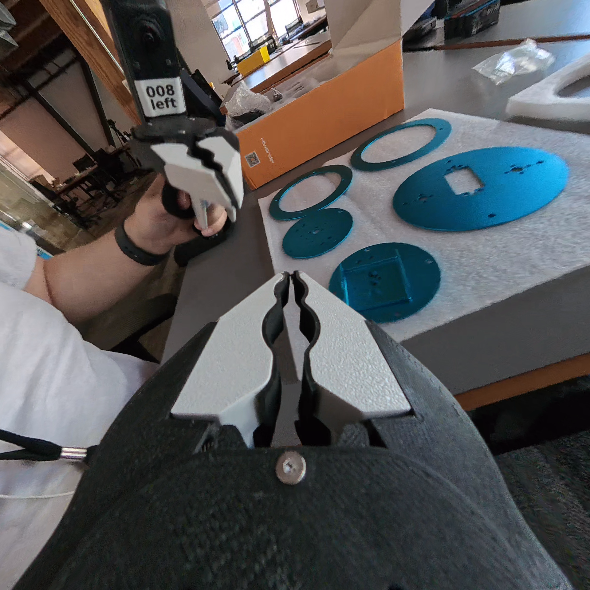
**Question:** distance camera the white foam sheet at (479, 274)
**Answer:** 6.3 in

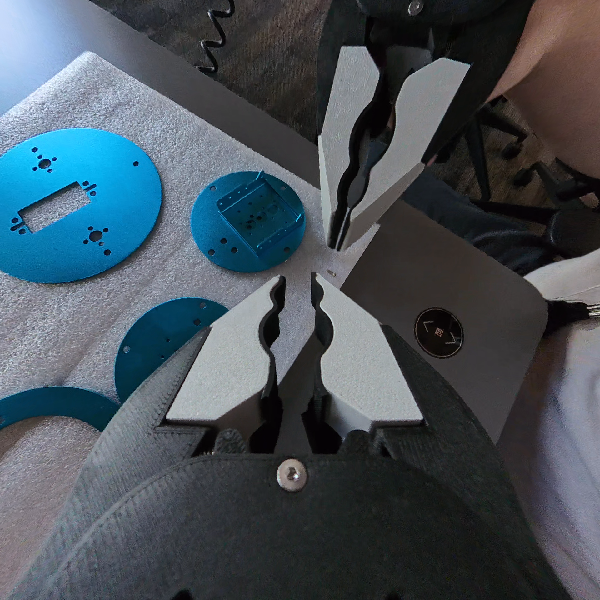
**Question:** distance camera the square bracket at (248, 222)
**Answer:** 7.0 in

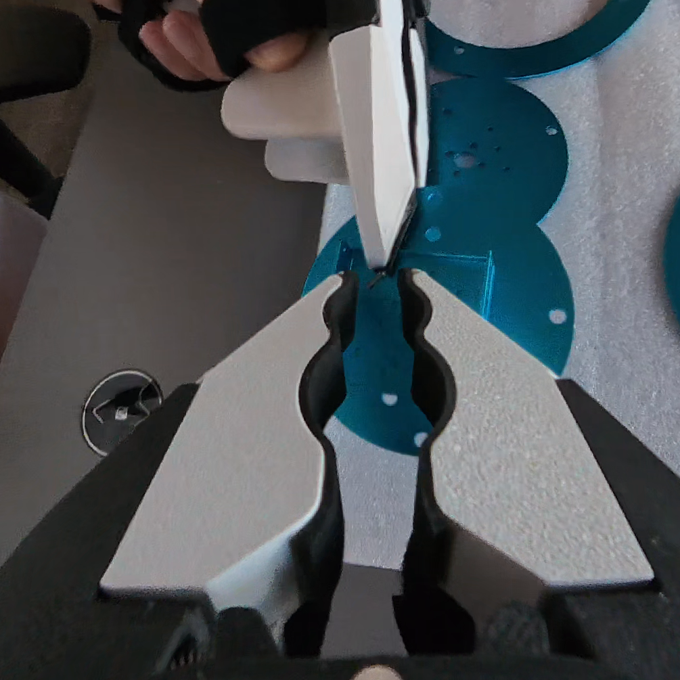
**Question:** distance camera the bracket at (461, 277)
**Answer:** 5.9 in

